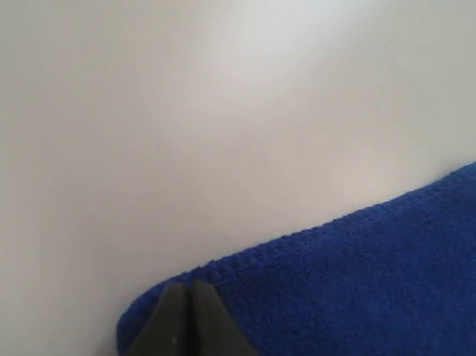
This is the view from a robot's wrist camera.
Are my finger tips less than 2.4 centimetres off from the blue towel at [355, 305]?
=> No.
